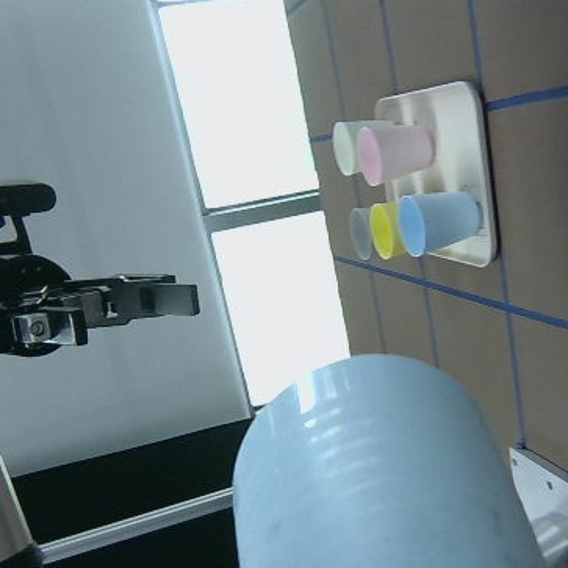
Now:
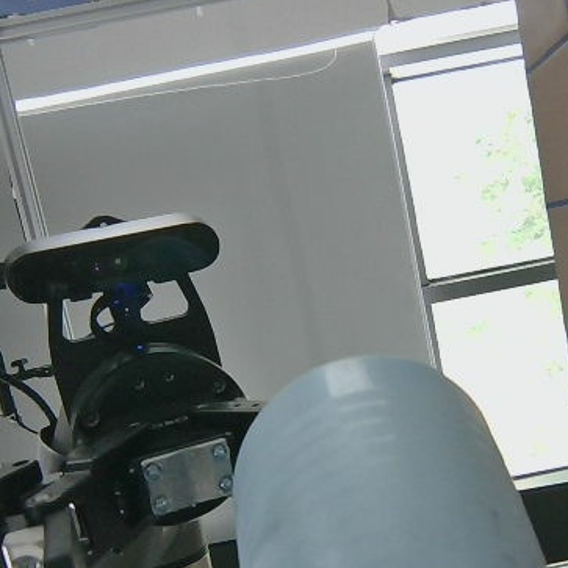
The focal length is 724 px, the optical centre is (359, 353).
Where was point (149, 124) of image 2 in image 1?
out of view
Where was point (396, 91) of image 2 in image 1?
[163, 16]
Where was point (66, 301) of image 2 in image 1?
moved
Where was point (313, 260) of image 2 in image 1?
[86, 189]
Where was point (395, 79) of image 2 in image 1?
[161, 2]
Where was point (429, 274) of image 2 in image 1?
[208, 204]
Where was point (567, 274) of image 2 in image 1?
[329, 203]
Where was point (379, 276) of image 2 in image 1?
[157, 205]
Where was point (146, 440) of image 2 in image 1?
moved
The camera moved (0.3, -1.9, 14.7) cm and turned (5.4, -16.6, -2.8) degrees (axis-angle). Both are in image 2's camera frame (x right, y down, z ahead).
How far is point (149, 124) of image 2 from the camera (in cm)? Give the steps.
In image 1: out of view, so can't triangulate
Depth by eye ~ 239.7 cm
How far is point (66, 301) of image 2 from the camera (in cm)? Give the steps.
In image 1: it moved, so can't triangulate
Depth by eye ~ 30.6 cm
